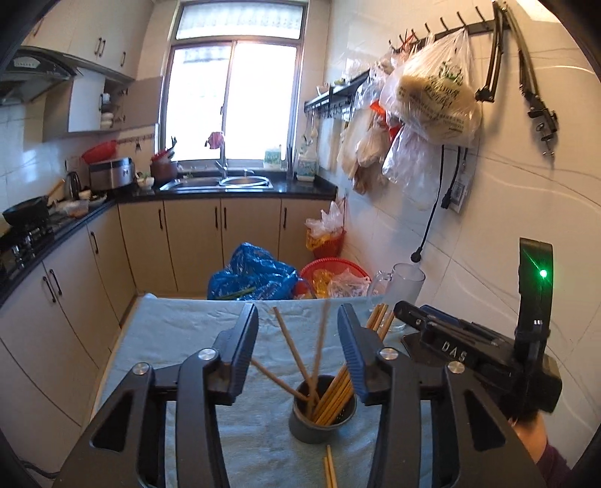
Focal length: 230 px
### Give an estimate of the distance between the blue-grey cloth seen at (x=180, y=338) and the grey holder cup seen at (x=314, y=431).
approx 327 mm

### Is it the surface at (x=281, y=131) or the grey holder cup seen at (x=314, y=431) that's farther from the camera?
The more distant is the surface at (x=281, y=131).

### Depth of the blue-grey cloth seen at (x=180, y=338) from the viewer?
About 413 mm from the camera.

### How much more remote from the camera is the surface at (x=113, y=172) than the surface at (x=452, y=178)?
504 mm farther.

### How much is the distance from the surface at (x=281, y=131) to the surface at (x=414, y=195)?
1481 mm

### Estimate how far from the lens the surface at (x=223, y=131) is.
Looks like 1625 mm.

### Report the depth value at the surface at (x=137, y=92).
Around 1192 mm.

